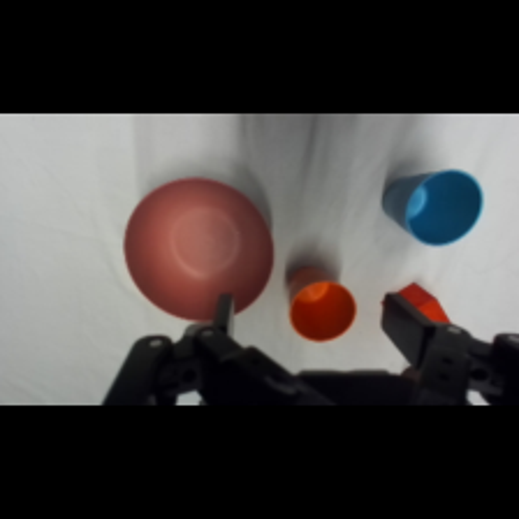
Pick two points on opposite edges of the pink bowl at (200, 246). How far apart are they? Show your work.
Physical size ≈ 17.0 cm
Edge pixels: (126, 250), (272, 250)
Size in the image = 272 − 126 = 146 px
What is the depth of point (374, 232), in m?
0.381
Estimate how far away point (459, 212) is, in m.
0.315
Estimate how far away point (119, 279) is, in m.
0.396
